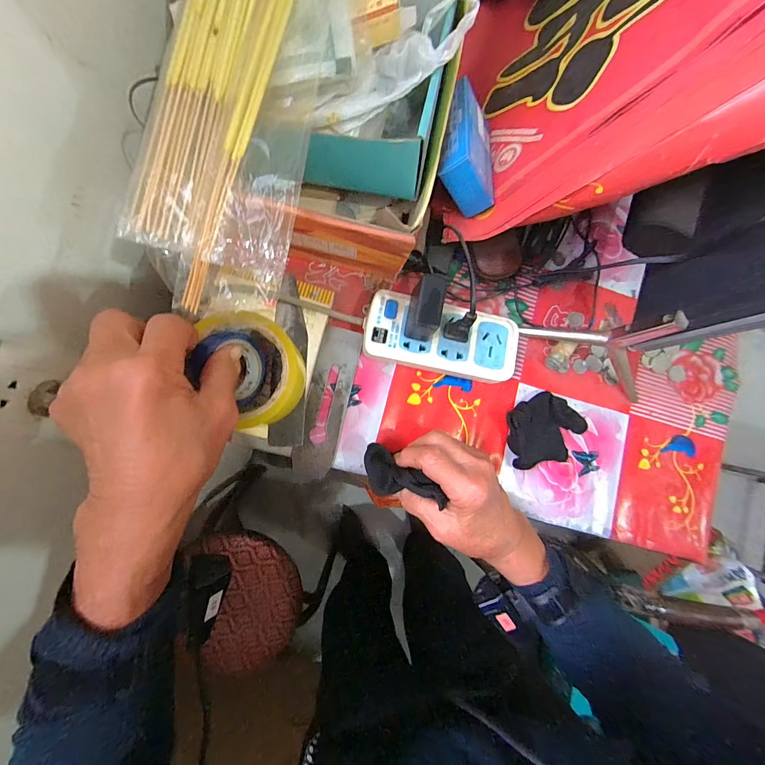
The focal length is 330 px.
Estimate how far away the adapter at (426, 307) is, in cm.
33.2
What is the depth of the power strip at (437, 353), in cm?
37.0
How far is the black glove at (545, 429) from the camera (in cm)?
38.3
